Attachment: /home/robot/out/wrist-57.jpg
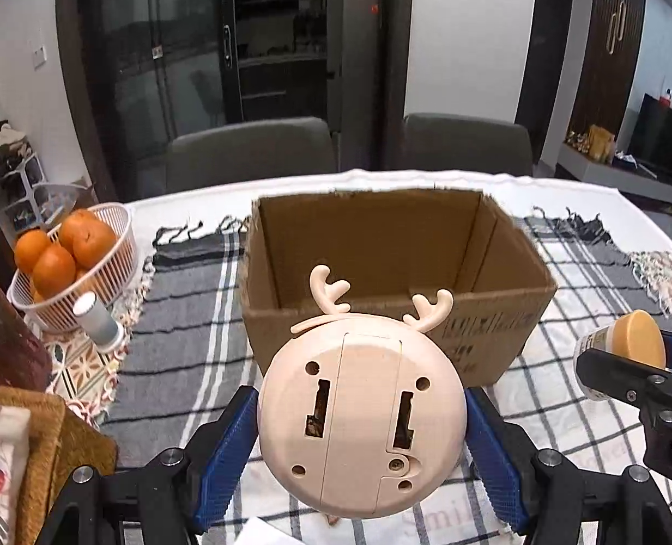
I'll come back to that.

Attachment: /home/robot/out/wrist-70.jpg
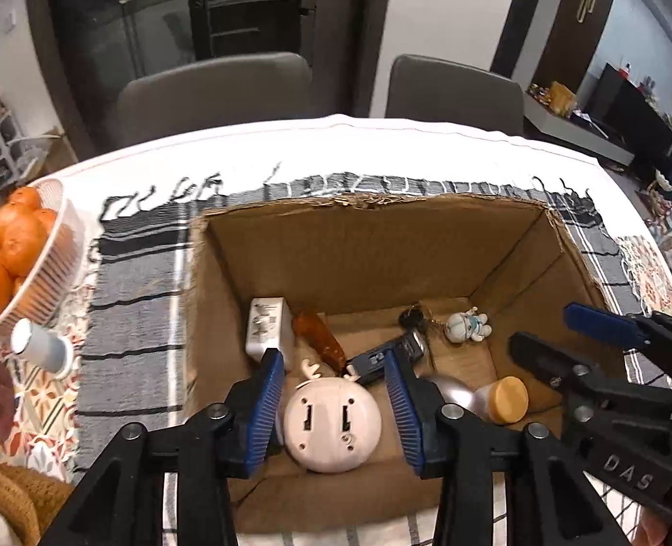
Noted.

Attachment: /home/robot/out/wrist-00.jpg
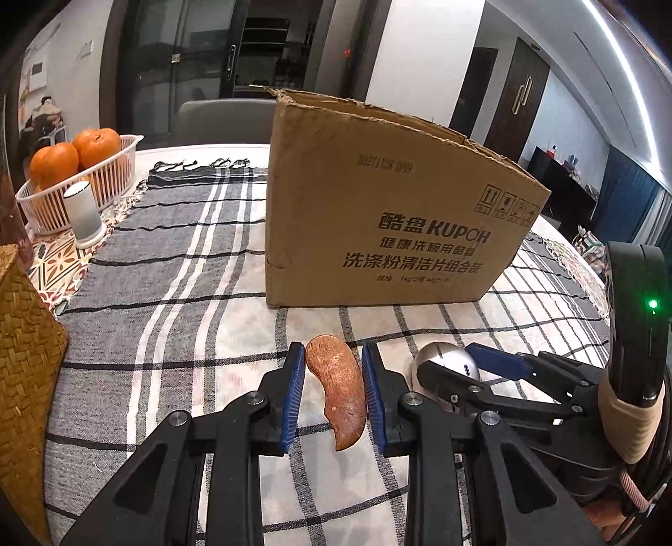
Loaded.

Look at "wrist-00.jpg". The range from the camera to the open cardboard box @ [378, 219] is 6.1 in.
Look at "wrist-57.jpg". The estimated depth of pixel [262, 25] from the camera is 104.7 in.
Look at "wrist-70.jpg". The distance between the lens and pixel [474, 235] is 7.5 in.
